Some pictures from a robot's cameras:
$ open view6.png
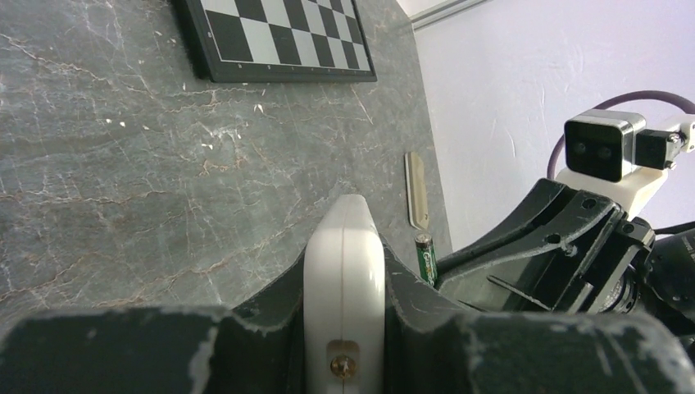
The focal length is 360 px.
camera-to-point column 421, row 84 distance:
32.2 inches
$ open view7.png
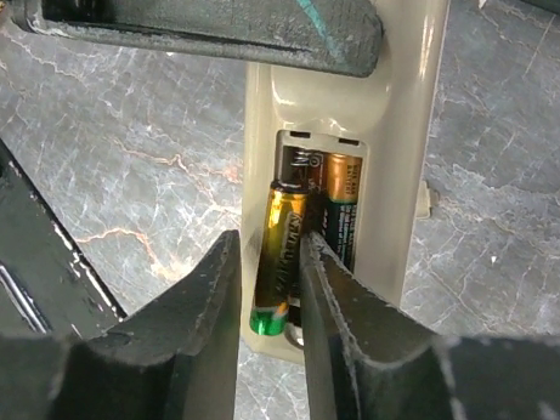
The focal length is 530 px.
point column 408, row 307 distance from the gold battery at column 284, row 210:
8.6 inches
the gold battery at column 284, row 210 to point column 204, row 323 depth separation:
2.1 inches
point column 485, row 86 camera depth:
12.6 inches
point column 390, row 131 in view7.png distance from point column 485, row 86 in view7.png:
8.8 inches
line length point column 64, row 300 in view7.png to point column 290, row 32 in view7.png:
14.4 inches
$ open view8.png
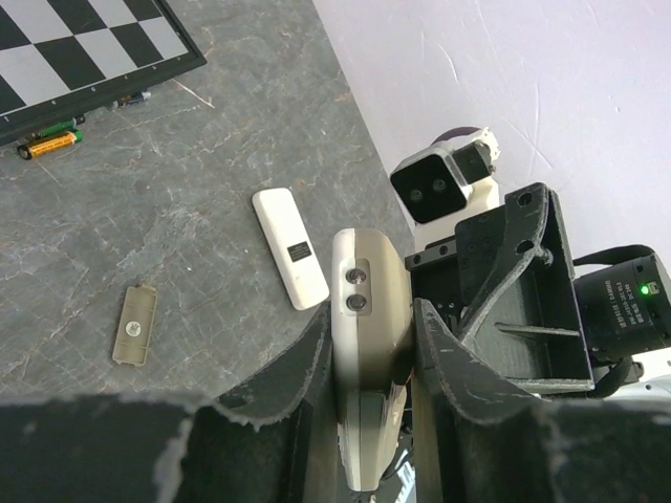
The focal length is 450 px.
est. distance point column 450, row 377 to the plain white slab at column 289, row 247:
16.2 inches
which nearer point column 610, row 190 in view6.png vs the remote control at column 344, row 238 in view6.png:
the remote control at column 344, row 238 in view6.png
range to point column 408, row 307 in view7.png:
13.1 inches
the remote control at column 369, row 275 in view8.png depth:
4.7 inches
